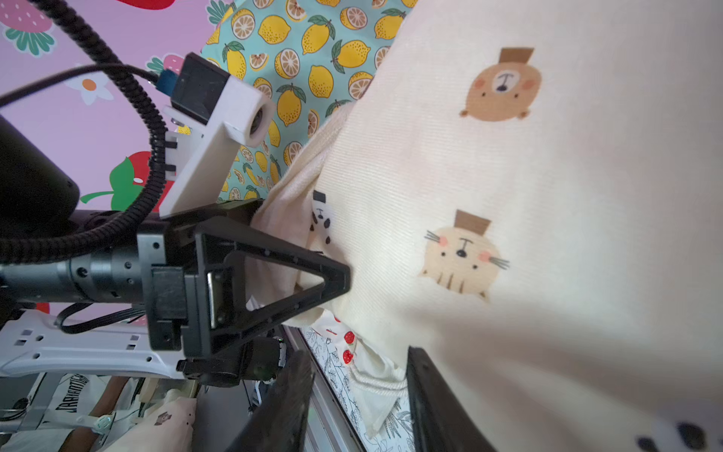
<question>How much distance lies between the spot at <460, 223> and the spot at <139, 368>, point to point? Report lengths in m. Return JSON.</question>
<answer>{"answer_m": 0.421}</answer>
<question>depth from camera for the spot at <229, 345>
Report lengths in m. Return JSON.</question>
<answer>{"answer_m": 0.132}</answer>
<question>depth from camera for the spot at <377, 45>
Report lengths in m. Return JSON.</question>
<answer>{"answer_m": 0.210}</answer>
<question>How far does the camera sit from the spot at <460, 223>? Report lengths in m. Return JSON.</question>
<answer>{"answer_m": 0.112}</answer>
